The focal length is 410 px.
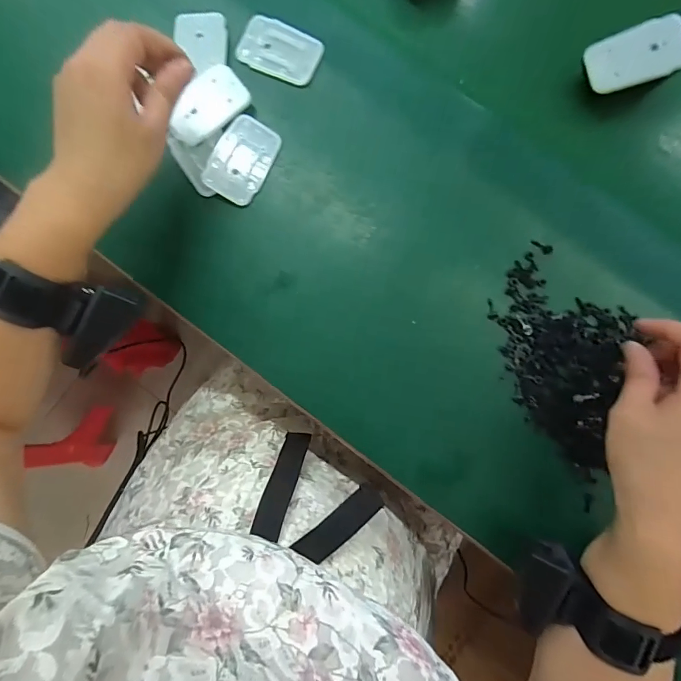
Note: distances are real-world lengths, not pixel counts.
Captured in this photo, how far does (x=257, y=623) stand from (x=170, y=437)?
0.864 feet

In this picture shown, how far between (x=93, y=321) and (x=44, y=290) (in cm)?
3.5

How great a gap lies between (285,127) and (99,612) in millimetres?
353

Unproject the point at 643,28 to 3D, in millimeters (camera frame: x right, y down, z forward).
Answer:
(237, -244, 326)

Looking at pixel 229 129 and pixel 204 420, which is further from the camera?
pixel 204 420

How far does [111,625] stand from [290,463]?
0.202 metres

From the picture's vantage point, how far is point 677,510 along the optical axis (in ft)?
0.817

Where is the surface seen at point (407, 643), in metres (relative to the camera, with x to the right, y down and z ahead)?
(0.039, 0.177, 0.238)

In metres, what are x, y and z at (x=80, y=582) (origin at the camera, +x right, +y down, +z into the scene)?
(-0.111, 0.103, 0.173)

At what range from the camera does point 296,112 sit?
1.163ft

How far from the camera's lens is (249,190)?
0.349 meters

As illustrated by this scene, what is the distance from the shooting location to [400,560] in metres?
0.369

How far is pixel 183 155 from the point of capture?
34.4 cm

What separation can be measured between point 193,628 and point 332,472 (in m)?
0.216

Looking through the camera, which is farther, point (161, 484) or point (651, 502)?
point (161, 484)

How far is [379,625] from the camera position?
23.9 centimetres

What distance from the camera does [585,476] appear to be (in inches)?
12.85

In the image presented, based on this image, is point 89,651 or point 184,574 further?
point 184,574

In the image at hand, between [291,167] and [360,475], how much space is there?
12.02 inches

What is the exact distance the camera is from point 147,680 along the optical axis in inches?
6.43

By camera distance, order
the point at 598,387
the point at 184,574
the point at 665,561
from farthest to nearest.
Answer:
the point at 598,387 → the point at 665,561 → the point at 184,574

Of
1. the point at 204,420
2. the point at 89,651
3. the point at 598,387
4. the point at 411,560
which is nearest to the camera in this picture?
the point at 89,651

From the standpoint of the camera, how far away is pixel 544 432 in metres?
0.329
